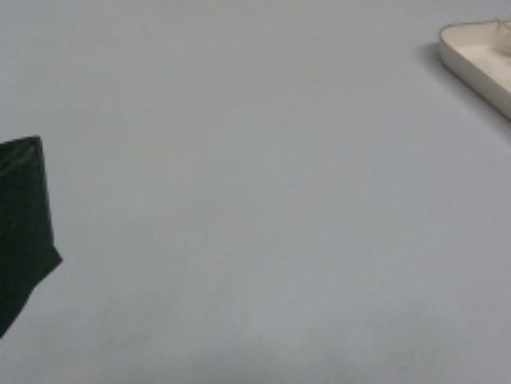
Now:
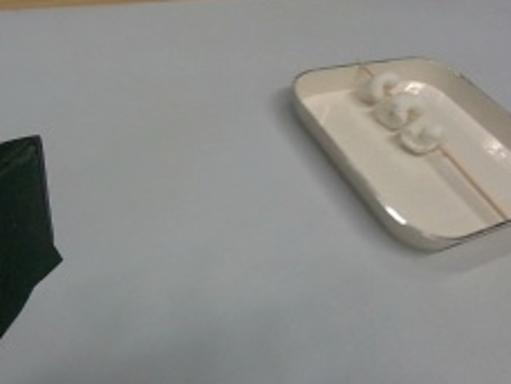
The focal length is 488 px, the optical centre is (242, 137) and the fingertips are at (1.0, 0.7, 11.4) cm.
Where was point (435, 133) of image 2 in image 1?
out of view
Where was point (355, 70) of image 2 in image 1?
[494, 26]
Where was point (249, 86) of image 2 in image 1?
[395, 43]
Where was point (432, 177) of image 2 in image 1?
out of view
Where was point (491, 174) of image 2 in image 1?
out of view
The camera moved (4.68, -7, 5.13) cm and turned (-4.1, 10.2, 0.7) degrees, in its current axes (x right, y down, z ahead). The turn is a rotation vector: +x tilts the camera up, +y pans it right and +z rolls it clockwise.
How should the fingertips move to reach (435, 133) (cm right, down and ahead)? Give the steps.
Same point in image 1: out of view, so can't triangulate
Depth ≈ 32.0 cm
Right of the camera = (x − centre x) × depth / focal length = (435 − 242) × 32.0 / 488 = 12.7 cm
Down from the camera = (y − centre y) × depth / focal length = (133 − 137) × 32.0 / 488 = -0.3 cm
From the fingertips = (right, down, depth) − fingertips = (12.7, -0.3, 32.0) − (1.0, 0.7, 11.4) = (11.7, -1.0, 20.6) cm
Between the fingers? no
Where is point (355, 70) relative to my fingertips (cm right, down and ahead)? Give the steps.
Same point in image 1: (494, 26)
Lens distortion: small
Without the rotation = (494, 26) rotated by (4.1, -10.2, -0.7) degrees = (394, -5)
Disparity in y = -5 − 70 = -75 px
Pixels from centre = -5 − 137 = -142 px
Depth = (focal length × move down − pixels from centre × move ahead) / disparity = (488 × (-7) − (-142) × 5.13) / (-75) = (-3416 − (-728.46)) / (-75) = -2687.54 / (-75) = 35.8 cm
Right of the camera = (x − centre x) × depth / focal length = (355 − 242) × 35.8 / 488 = 8.3 cm
Down from the camera = (y − centre y) × depth / focal length = (70 − 137) × 35.8 / 488 = -4.9 cm
From the fingertips = (right, down, depth) − fingertips = (8.3, -4.9, 35.8) − (1.0, 0.7, 11.4) = (7.3, -5.6, 24.4) cm
Between the fingers? no
